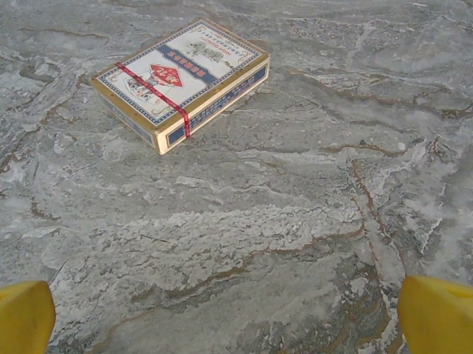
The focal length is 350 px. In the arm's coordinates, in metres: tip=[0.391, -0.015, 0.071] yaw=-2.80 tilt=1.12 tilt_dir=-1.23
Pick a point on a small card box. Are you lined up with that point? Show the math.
Small card box: at (181, 81)
Spot straight below the gripper: (225, 342)
Offset right in the image ≈ -0.023 m
Offset up in the image ≈ 0.126 m
Image right, in the arm's axes = (cos(yaw), sin(yaw)) = (cos(-2.80), sin(-2.80)) = (-0.942, -0.335)
Image up, in the arm's axes = (-sin(yaw), cos(yaw)) = (0.335, -0.942)
Move = offset right · image right + offset up · image up = -0.023 · (-0.942, -0.335) + 0.126 · (0.335, -0.942) = (0.064, -0.111) m
Target = tip + move = (0.391, -0.015) + (0.064, -0.111) = (0.455, -0.126) m
Distance to move = √(0.064² + (-0.111)²) = 0.128 m
Lined up (within 0.02 m)? 0.128 ≥ 0.02, so no
